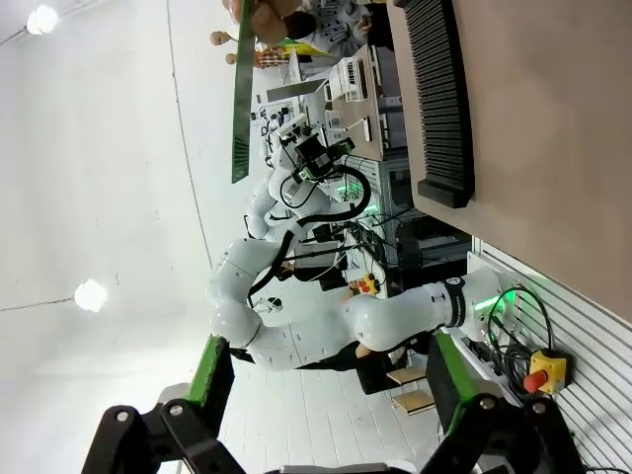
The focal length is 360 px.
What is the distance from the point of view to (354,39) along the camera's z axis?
206.7 cm

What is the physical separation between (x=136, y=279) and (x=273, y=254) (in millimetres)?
4638

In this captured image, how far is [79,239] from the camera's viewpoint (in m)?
4.354

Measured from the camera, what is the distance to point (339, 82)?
79.84 inches

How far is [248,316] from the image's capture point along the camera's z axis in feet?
2.685

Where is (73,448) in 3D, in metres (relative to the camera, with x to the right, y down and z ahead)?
(-2.442, 2.051, 2.518)

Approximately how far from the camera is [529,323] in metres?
0.711

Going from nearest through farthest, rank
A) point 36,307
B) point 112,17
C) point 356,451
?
point 356,451 < point 112,17 < point 36,307

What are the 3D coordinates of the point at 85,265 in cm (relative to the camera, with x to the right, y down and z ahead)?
(-343.1, 31.4, 447.9)

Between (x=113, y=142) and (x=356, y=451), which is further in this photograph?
(x=113, y=142)

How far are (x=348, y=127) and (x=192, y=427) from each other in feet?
7.674

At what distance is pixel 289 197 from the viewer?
0.877 meters

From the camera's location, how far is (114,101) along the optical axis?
396.3cm

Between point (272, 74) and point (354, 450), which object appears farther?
point (272, 74)

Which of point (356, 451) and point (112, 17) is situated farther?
point (112, 17)

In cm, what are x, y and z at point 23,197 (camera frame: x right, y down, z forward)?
(-430.4, -67.2, 389.0)

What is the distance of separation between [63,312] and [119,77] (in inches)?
143.32

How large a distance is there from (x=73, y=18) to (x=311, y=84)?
4301 mm

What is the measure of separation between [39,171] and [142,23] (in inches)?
99.58

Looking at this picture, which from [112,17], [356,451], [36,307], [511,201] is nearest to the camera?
[511,201]

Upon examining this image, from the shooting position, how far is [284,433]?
9.391 ft

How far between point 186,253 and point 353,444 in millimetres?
3448

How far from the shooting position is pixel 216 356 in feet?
0.408
